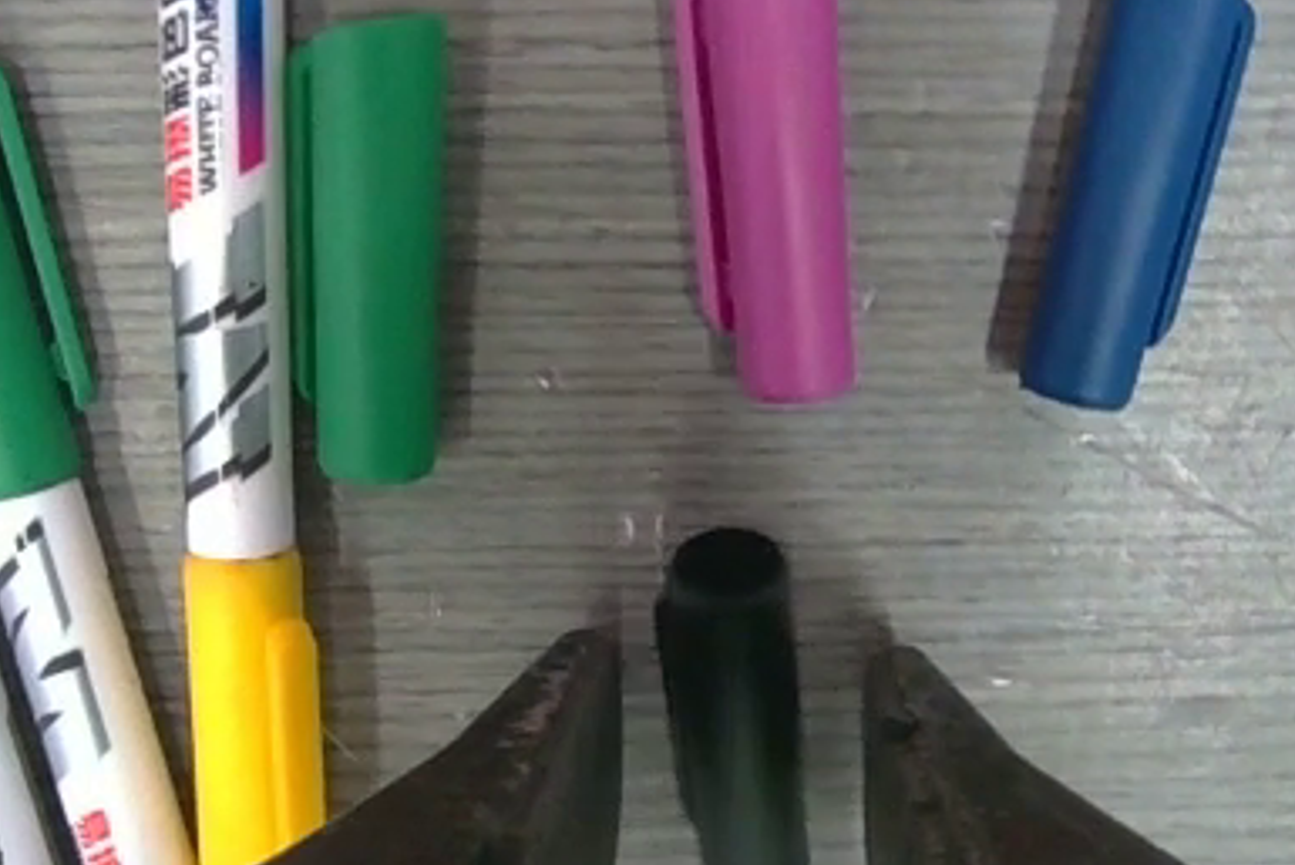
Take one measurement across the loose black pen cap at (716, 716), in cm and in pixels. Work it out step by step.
Real size ≈ 1.4 cm
Edges: (666, 722), (803, 708)
Size in the image = √((803 - 666)² + (722 - 708)²) = 138 px
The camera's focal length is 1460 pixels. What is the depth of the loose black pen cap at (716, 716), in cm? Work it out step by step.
Distance = focal length · real size / size in the image = 1460 · 1.4 / 138 = 14.8 cm
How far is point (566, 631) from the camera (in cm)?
14.9
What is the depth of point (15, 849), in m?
0.143
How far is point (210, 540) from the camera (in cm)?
13.5
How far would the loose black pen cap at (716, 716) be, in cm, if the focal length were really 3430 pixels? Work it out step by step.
Distance = focal length · real size / size in the image = 3430 · 1.4 / 138 = 34.8 cm
